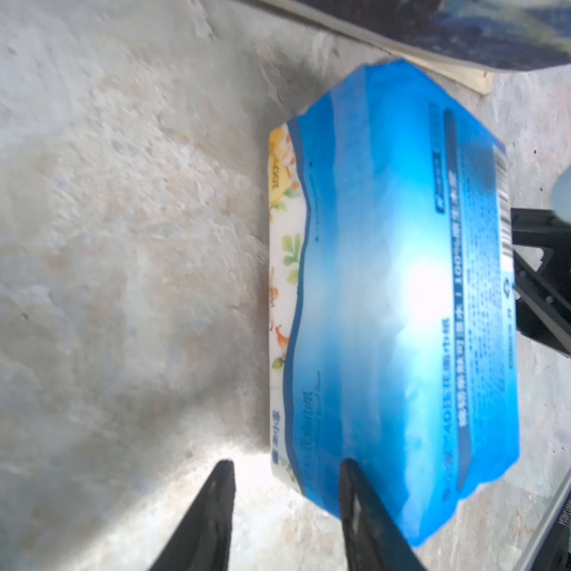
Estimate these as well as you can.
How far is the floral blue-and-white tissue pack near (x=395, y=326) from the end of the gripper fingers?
~2.0 in.

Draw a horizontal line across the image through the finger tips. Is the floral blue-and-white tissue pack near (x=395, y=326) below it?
No.

